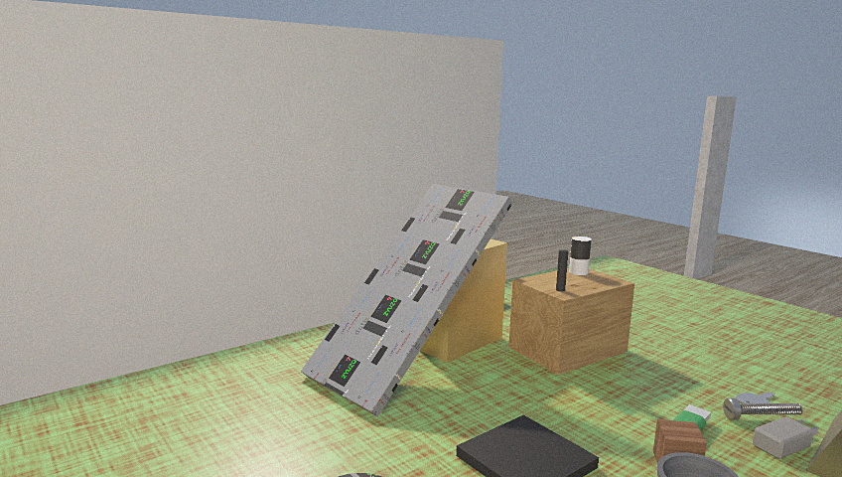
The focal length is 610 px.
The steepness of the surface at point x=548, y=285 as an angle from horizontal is 0 deg.
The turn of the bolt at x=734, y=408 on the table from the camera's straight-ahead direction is 88 deg.
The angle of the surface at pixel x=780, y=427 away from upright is 90 deg.
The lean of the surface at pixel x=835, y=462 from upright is 0 deg.
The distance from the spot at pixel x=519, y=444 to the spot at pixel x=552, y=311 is 17.2 cm.
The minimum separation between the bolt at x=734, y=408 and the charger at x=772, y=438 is 1.5 cm.
